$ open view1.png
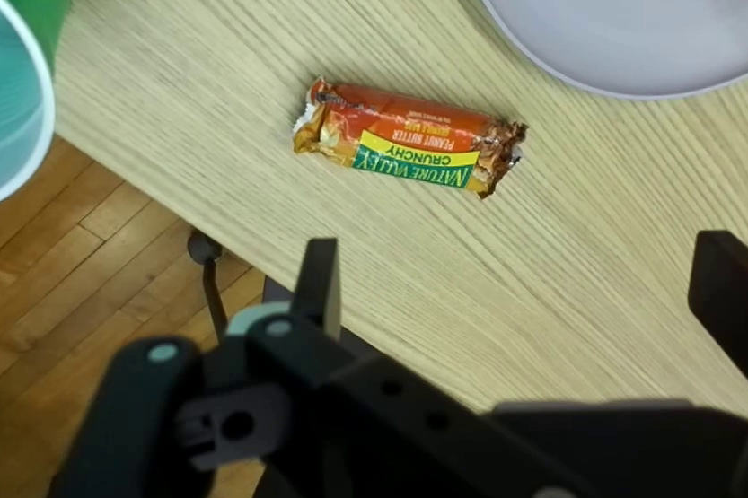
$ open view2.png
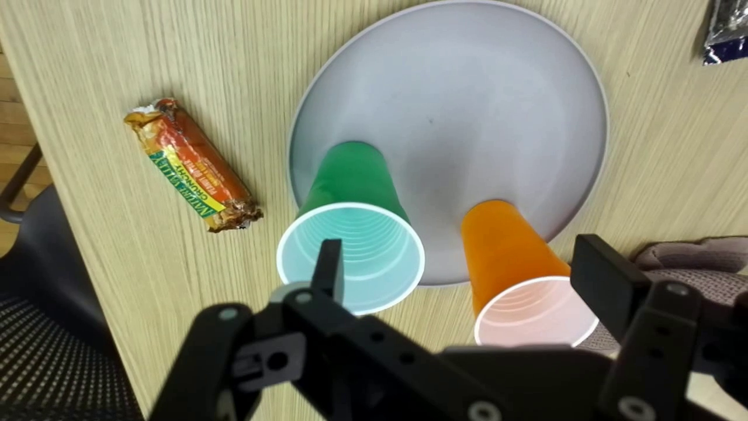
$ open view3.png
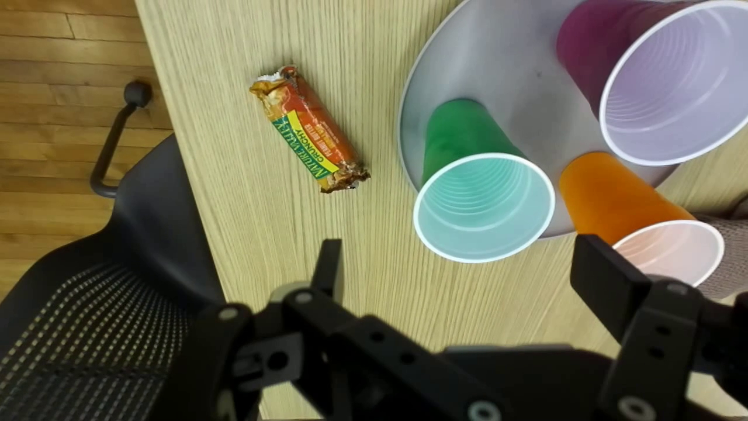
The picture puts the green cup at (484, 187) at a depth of 34.0 cm.
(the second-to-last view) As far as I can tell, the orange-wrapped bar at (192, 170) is 33.0 cm from the camera.
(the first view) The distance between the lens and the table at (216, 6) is 31.1 cm.
